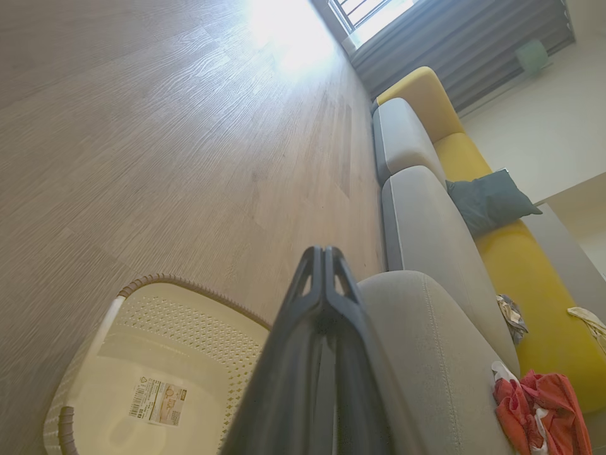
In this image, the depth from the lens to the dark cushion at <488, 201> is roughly 1.757 m.
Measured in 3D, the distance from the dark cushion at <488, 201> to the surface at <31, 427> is 2.032 m.
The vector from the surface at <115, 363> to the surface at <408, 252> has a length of 1.141 m.
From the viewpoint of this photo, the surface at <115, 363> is 0.459 m away.
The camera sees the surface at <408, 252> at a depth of 1.332 m.
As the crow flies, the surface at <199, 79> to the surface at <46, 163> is 0.549 m.
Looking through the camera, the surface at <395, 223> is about 1.521 m away.
